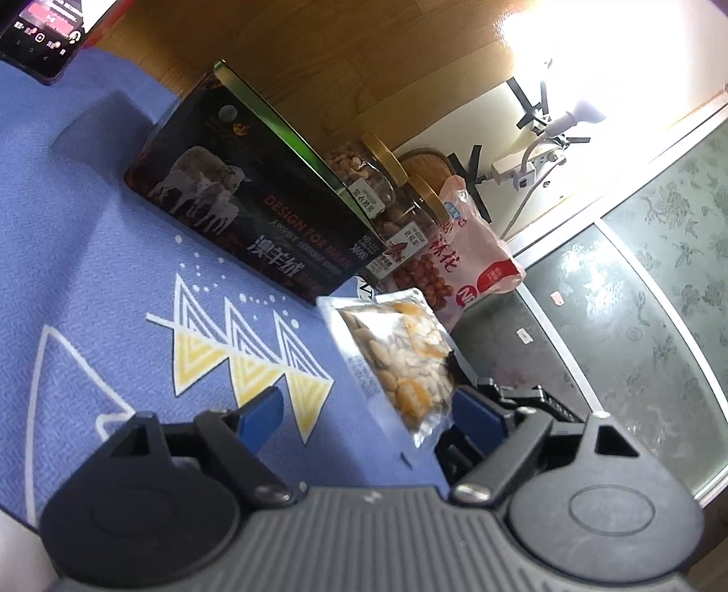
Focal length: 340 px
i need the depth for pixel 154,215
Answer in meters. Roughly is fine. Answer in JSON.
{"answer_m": 0.16}

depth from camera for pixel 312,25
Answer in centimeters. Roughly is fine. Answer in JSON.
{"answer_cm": 28}

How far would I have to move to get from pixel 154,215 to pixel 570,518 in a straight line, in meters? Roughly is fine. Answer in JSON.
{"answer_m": 0.22}

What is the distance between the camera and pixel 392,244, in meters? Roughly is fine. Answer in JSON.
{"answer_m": 0.48}

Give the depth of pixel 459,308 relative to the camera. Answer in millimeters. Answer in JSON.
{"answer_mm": 590}

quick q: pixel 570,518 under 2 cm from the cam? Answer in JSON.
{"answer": false}

